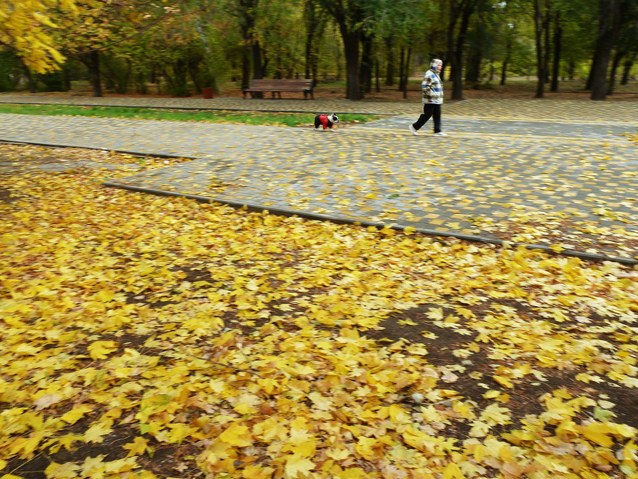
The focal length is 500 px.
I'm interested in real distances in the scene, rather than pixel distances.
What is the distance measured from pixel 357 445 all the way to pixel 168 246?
12.3 feet

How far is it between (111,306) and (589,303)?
4.05 m

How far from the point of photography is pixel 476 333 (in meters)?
3.76

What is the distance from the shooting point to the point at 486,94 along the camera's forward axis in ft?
81.8

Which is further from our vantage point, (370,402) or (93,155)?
(93,155)

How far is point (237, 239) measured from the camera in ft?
19.1

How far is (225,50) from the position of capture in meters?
25.8

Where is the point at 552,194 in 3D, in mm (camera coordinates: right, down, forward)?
(3138, -602, 6701)

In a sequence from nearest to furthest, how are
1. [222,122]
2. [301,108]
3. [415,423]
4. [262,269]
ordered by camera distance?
[415,423] → [262,269] → [222,122] → [301,108]

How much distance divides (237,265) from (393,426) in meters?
2.77

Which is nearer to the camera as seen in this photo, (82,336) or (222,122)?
(82,336)

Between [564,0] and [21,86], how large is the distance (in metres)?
32.8

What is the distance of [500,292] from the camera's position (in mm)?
4377

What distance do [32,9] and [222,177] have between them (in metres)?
3.81

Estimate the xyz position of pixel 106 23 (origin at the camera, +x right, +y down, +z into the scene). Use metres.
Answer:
(-5.22, -5.32, 12.15)

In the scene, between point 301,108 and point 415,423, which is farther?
point 301,108

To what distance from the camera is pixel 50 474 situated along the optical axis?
2550 millimetres

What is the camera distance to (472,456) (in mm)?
2589

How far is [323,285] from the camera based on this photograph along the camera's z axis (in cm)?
461

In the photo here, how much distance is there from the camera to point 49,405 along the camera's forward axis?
121 inches

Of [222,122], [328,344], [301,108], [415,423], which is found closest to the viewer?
[415,423]

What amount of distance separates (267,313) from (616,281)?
10.2ft

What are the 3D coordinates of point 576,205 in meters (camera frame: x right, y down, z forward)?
(3.22, -0.42, 6.23)
